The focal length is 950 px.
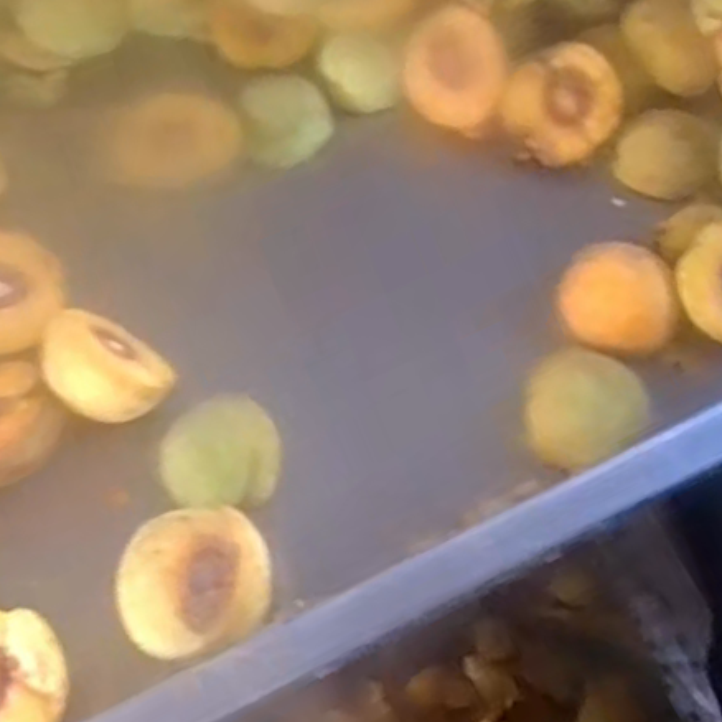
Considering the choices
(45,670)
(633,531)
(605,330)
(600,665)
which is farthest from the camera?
(600,665)

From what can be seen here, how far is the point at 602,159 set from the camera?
0.506m

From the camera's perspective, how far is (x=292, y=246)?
516mm

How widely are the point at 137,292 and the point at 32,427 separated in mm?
94

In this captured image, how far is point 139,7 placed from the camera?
1.665 ft

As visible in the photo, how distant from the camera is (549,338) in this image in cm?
48.9

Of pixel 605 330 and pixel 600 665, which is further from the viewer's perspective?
pixel 600 665

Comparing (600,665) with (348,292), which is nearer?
(348,292)

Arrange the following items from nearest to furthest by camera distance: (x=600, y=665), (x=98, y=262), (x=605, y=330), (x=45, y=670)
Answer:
(x=45, y=670)
(x=605, y=330)
(x=98, y=262)
(x=600, y=665)

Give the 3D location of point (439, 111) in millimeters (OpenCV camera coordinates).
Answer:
(44, -141, 524)

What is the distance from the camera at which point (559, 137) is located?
1.636ft

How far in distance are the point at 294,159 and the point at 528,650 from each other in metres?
0.366

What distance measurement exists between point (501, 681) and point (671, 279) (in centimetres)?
31.8

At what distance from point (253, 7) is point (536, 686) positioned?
1.523 feet

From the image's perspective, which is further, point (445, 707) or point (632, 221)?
point (445, 707)

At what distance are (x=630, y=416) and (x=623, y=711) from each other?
30.4 centimetres

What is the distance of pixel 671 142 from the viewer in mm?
495

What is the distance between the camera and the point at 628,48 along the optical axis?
50.7 centimetres

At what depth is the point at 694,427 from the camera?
1.347 ft

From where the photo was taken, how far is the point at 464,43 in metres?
0.504

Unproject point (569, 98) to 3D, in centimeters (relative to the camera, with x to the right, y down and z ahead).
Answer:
(11.1, -14.0, 49.0)

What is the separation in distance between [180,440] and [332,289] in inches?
4.78

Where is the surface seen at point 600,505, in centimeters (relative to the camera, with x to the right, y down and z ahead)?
(10.4, 6.2, 41.2)
